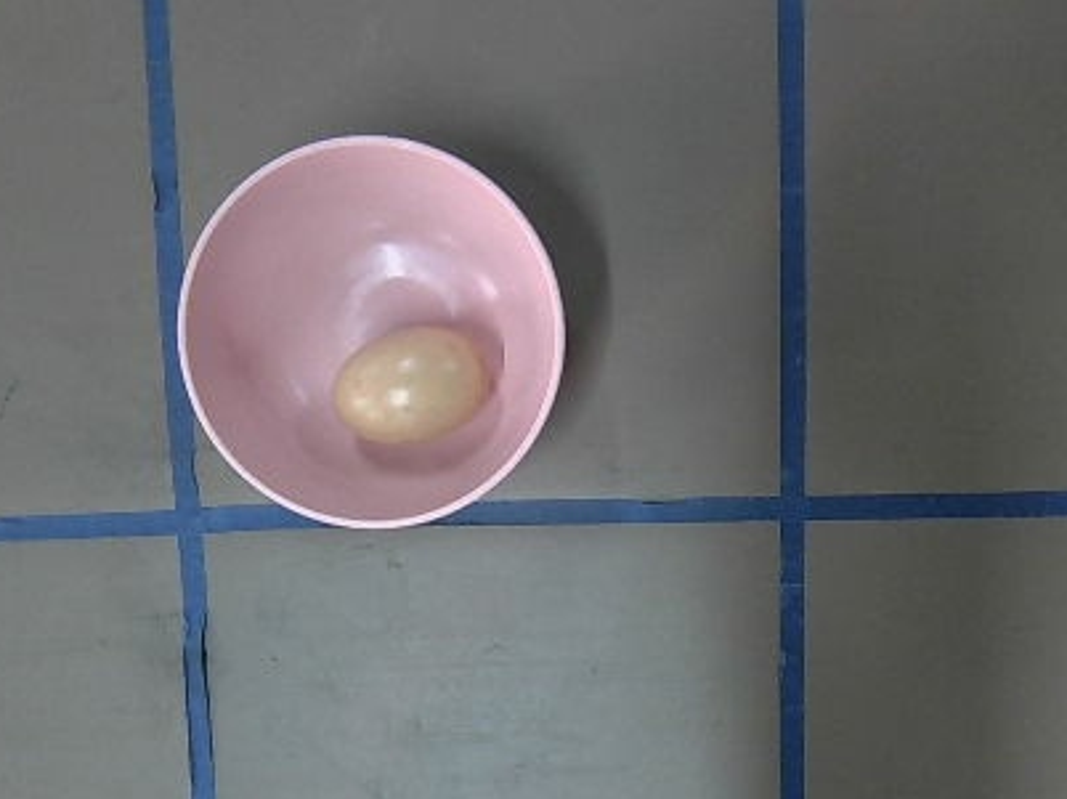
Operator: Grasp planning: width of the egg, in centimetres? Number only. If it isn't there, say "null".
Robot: 5.7
